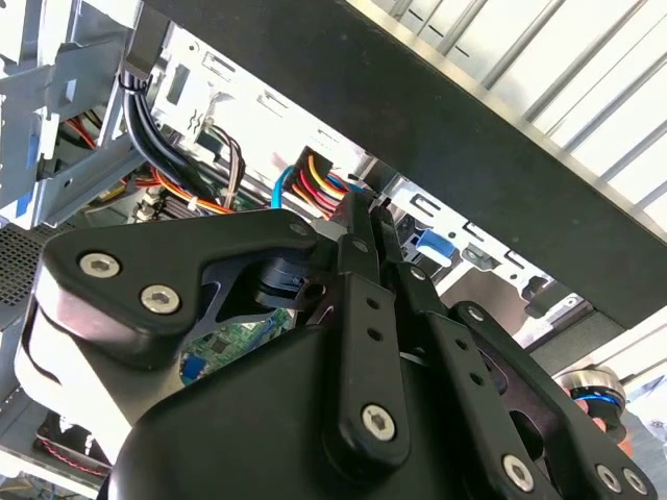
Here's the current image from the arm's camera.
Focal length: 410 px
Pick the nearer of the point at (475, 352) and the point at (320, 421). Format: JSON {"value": "point at (320, 421)"}
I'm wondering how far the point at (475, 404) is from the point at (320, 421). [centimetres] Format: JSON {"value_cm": 3.0}
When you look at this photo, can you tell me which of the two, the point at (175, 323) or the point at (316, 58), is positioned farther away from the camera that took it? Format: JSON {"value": "point at (316, 58)"}
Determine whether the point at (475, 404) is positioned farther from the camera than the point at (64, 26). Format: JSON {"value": false}
